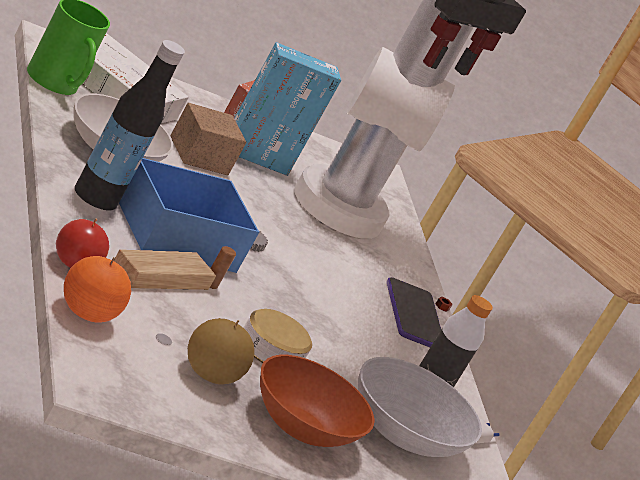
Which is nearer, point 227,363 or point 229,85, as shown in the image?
point 227,363

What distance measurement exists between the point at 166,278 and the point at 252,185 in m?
0.411

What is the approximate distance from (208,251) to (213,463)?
0.423 metres

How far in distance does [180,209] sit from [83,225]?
293mm

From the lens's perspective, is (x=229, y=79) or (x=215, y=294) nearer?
(x=215, y=294)

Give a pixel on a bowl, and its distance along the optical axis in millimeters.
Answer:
[313,402], 2808 millimeters

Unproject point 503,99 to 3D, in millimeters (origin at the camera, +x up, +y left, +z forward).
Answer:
(352, -459, 5903)

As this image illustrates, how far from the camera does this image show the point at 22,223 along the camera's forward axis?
4186 mm

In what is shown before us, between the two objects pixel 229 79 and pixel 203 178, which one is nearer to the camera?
pixel 203 178

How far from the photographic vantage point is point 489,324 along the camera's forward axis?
4766 mm

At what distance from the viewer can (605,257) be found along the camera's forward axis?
408.4cm

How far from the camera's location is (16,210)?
4.215 metres

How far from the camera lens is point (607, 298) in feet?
16.953

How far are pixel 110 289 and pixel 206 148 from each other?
548 mm

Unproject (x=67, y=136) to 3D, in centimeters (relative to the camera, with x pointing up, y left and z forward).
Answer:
(13.7, 33.3, 310.9)

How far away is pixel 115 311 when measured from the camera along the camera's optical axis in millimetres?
2712

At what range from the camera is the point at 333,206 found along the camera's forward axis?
3.246 metres

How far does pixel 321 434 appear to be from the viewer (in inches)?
105.96

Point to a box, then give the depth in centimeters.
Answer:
[284, 107], 328.1 centimeters
